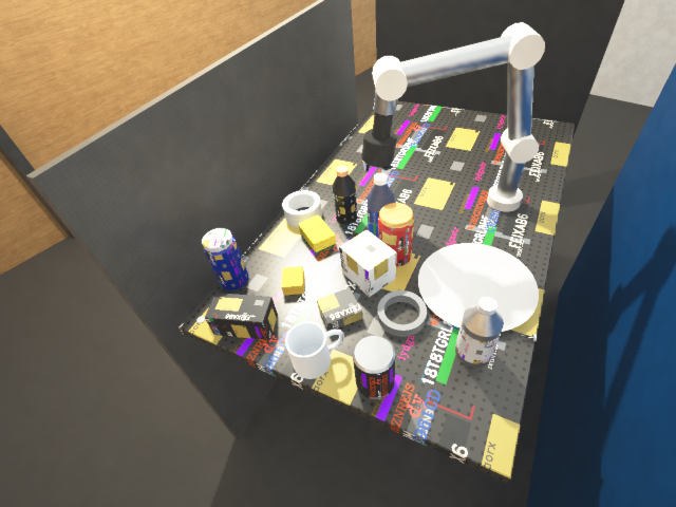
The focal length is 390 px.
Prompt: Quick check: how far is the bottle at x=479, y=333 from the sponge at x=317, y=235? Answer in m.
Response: 0.475 metres

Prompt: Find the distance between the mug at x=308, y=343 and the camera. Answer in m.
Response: 0.809 metres

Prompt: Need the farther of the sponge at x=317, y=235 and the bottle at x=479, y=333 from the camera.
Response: the sponge

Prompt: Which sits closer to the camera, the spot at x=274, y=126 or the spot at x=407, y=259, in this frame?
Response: the spot at x=407, y=259

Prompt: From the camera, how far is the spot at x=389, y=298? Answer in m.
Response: 0.853 metres

